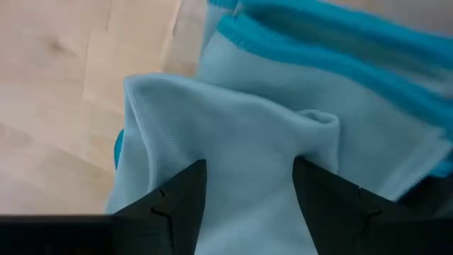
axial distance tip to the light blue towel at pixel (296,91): 1 centimetre.
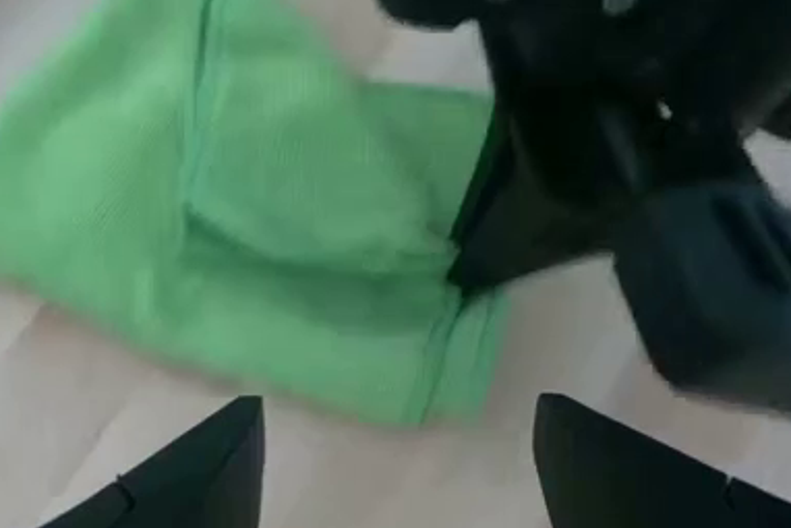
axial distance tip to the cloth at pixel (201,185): 14 centimetres.
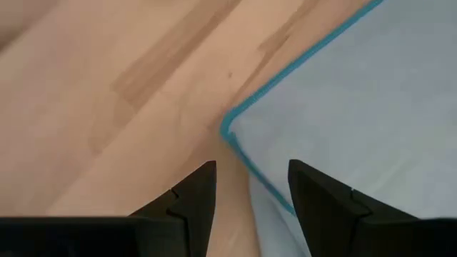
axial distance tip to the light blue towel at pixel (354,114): 8 centimetres.
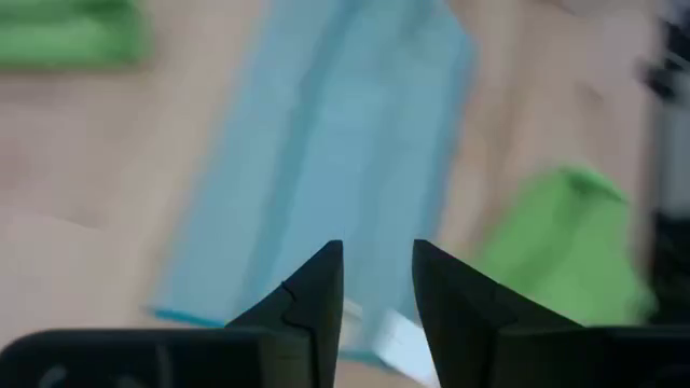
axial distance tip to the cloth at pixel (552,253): 16 centimetres.
